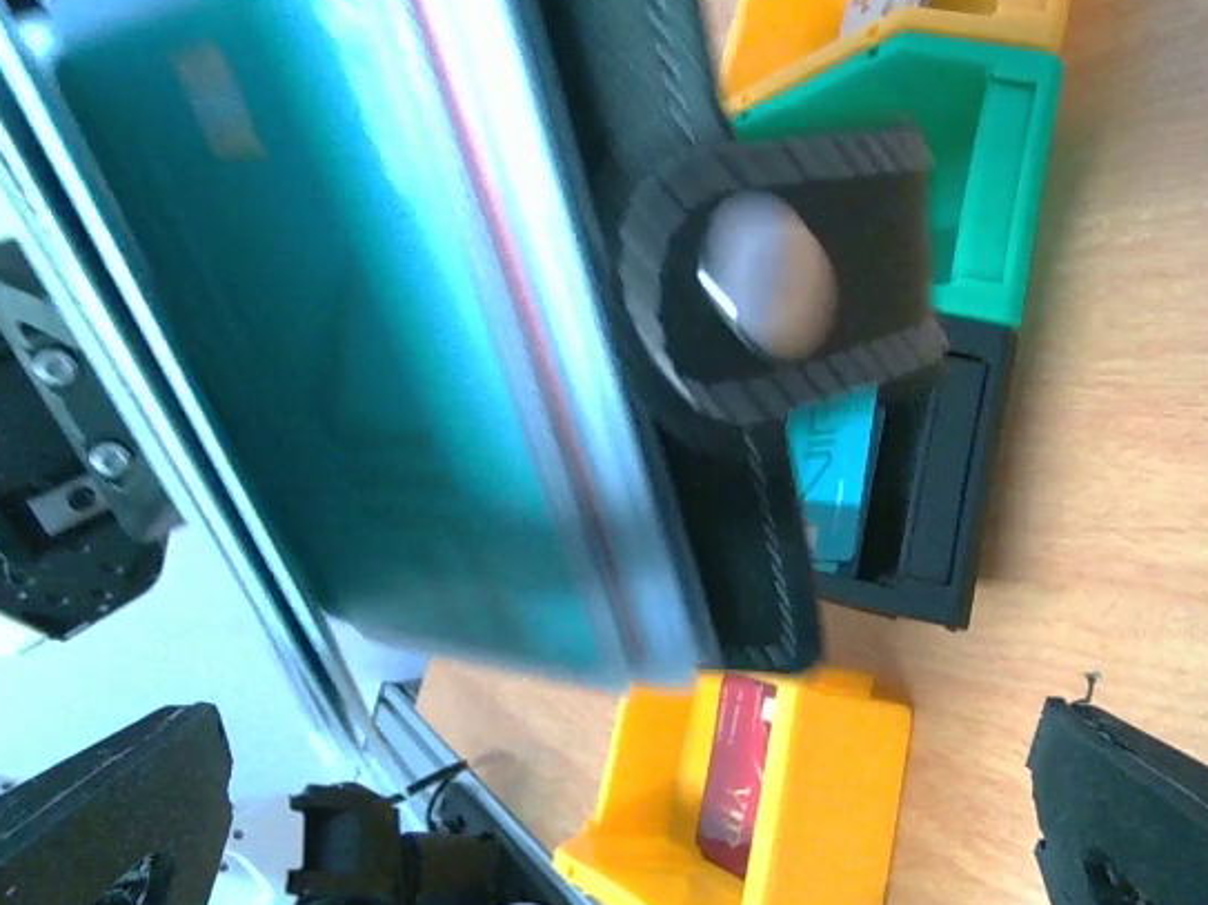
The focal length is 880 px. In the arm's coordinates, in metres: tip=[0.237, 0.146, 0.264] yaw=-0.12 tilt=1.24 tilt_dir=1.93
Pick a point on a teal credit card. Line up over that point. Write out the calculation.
Teal credit card: pixel (835, 434)
Spot straight below the gripper: right of the picture
Error right in the picture: about -0.150 m
Error up in the picture: about 0.201 m
Picture right, in the arm's axes = (cos(yaw), sin(yaw)) = (cos(-0.12), sin(-0.12)) = (0.993, -0.120)
Picture up, in the arm's axes = (-sin(yaw), cos(yaw)) = (0.120, 0.993)
Move = error right * picture right + error up * picture up = -0.150 * (0.993, -0.120) + 0.201 * (0.120, 0.993) = (-0.125, 0.218) m
Goal = tip + move = (0.237, 0.146) + (-0.125, 0.218) = (0.112, 0.364) m
Distance to move = sqrt((-0.125)^2 + 0.218^2) = 0.251 m
Lined up before moving (within 0.02 m)? 0.251 >= 0.02, so no
